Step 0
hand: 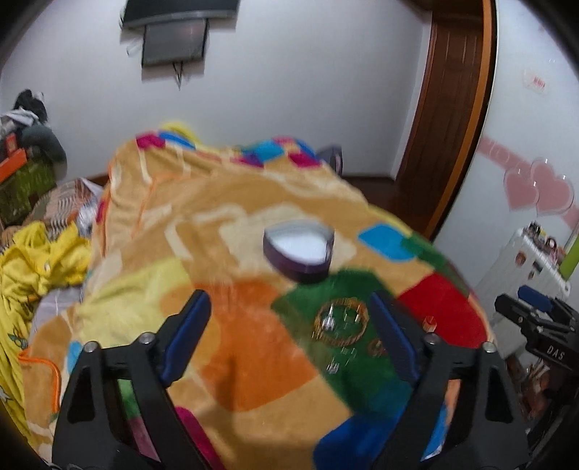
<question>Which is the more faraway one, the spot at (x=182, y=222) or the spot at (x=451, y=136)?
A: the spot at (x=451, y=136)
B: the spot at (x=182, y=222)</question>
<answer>A</answer>
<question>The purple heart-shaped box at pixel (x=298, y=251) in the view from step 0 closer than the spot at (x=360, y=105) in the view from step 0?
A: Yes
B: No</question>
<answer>A</answer>
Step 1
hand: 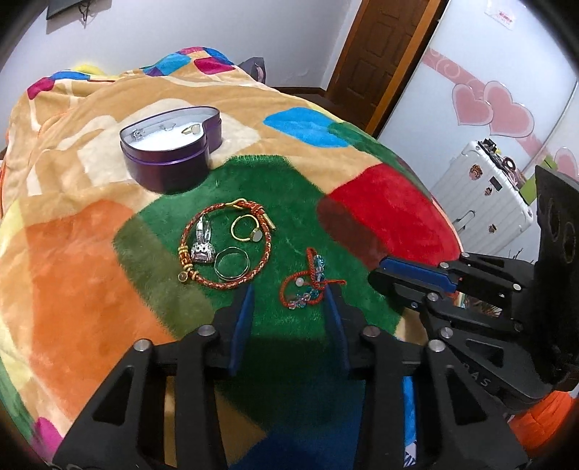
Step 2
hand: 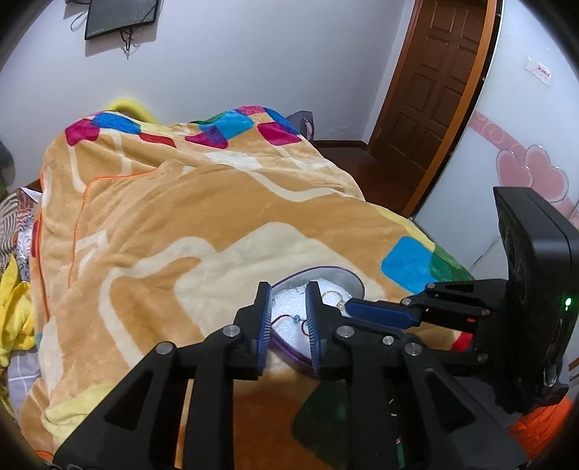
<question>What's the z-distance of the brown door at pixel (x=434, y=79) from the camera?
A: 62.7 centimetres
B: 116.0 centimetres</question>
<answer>B</answer>
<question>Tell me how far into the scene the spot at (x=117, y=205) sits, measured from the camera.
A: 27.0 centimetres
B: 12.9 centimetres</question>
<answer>A</answer>
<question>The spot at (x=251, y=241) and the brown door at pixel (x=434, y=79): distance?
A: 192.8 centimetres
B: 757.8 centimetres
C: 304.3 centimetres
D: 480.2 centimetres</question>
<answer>A</answer>
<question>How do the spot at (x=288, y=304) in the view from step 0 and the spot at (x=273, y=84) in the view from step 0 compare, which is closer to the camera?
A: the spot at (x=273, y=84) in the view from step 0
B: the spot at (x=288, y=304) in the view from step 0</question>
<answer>B</answer>
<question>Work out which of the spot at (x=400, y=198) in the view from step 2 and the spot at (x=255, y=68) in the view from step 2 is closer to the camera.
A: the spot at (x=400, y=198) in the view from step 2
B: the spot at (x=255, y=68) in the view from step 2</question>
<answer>B</answer>
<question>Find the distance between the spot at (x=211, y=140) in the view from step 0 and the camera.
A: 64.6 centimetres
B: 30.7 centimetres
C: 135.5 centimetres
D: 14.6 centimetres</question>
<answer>C</answer>
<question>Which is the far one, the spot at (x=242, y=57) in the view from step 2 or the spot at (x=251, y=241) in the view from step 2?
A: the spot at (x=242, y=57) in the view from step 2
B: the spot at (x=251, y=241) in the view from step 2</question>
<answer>A</answer>
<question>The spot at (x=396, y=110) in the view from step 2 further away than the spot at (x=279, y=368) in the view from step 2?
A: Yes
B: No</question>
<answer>A</answer>
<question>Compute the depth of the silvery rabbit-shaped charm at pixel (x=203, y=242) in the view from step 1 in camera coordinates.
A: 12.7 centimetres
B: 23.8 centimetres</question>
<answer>A</answer>
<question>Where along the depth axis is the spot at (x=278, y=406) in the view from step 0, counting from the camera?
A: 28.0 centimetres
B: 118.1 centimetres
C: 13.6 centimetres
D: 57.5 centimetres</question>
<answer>C</answer>
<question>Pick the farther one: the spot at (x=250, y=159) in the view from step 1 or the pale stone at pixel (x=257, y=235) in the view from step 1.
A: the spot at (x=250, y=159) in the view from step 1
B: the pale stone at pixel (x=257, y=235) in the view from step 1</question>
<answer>A</answer>
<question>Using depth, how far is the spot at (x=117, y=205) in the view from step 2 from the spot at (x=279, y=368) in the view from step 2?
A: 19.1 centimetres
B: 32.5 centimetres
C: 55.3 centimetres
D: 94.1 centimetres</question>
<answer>B</answer>
